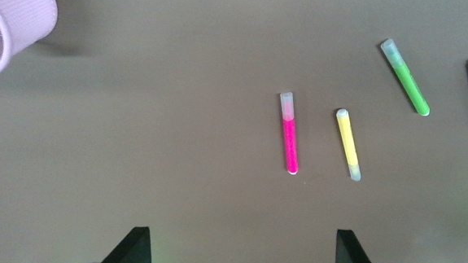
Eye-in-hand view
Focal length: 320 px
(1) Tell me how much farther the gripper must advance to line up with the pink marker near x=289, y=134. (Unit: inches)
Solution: 10.6 inches ahead.
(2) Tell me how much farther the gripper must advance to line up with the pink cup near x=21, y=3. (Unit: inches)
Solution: 4.5 inches ahead.
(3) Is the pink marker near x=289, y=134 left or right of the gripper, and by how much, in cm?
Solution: 4.6 centimeters right, approximately.
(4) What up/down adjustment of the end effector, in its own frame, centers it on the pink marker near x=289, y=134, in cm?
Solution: Go 3.1 centimeters up.
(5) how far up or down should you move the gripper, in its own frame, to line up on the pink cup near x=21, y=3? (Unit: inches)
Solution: Shift 6.2 inches up.
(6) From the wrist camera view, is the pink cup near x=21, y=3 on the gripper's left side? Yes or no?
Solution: yes
